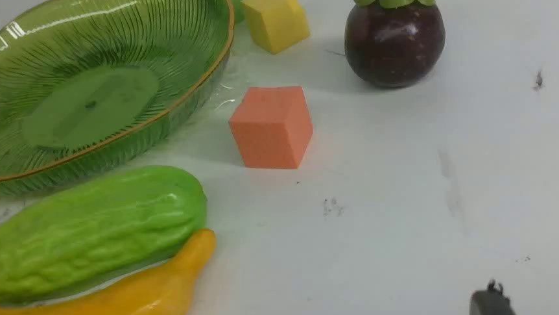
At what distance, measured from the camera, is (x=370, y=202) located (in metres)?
0.312

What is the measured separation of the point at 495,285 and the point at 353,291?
2.54 inches

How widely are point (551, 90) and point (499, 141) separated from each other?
54mm

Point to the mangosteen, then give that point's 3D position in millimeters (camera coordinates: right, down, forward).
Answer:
(394, 37), at (69, -72, 354)

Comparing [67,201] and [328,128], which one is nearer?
[67,201]

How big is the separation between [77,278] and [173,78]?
0.205 metres

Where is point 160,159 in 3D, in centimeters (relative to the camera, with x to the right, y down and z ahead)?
(-7.7, 0.2, 39.1)

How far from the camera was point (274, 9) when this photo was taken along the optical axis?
1.457 feet

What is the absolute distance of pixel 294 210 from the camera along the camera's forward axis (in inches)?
12.71

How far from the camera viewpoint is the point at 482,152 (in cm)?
31.9

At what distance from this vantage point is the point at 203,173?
369 millimetres

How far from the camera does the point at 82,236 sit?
29.1cm

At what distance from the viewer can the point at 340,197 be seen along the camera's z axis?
321 millimetres

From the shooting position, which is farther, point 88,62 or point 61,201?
point 88,62

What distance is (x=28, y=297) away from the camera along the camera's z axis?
0.979 feet

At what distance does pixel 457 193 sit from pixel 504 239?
0.039 m

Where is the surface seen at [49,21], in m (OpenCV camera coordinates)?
(-0.192, -0.113, 0.521)

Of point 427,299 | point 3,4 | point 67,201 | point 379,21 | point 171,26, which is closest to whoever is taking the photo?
point 427,299
